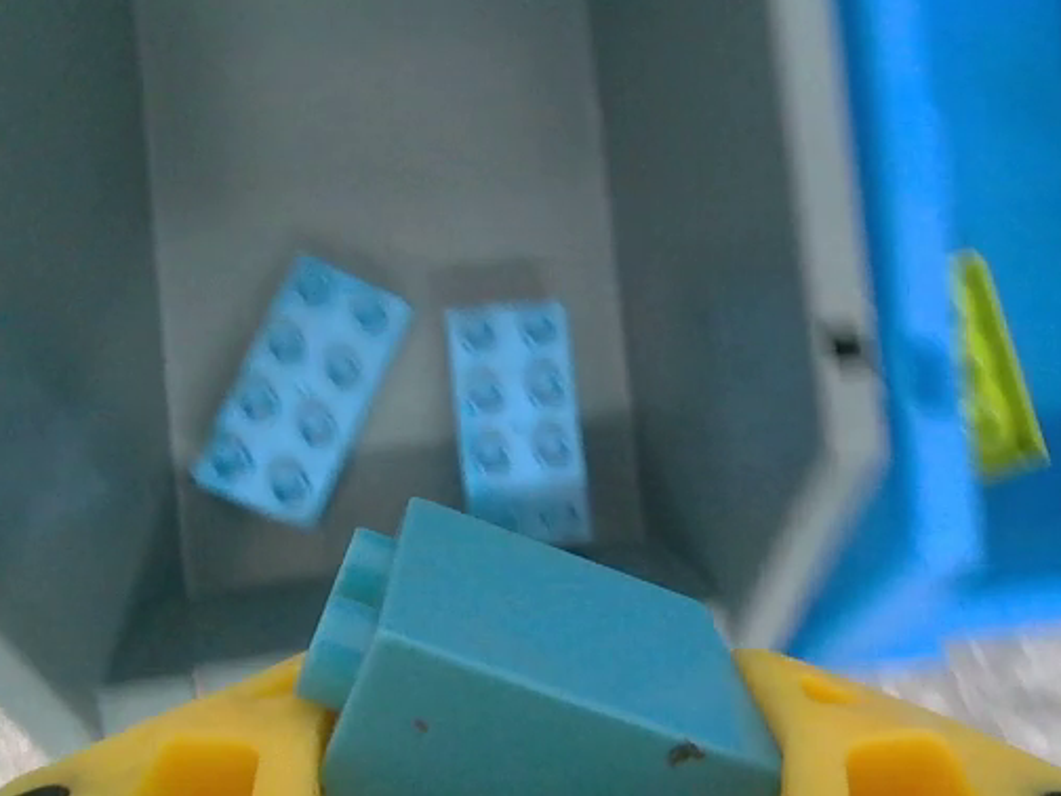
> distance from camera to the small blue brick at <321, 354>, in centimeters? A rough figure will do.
Roughly 21 cm.
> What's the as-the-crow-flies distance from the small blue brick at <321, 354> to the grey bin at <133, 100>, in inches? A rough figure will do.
approx 3 in
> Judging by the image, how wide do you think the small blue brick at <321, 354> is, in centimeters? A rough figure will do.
About 3 cm across.
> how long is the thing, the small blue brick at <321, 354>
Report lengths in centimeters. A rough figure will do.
Roughly 6 cm at its longest.
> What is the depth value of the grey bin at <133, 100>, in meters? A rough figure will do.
That's 0.22 m.
